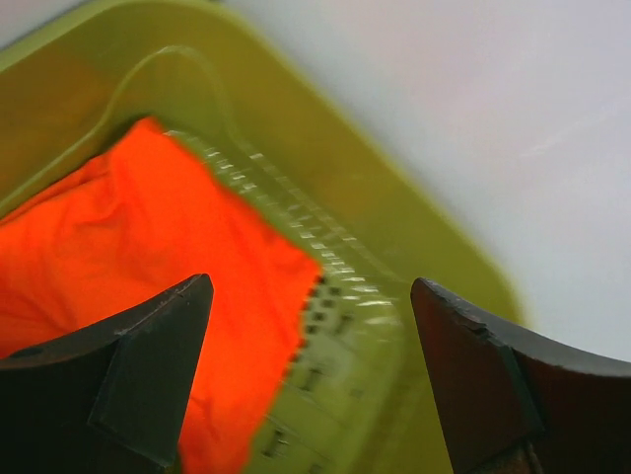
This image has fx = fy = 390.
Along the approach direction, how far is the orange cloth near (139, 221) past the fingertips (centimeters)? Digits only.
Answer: 12.5
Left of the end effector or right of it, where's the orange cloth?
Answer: left
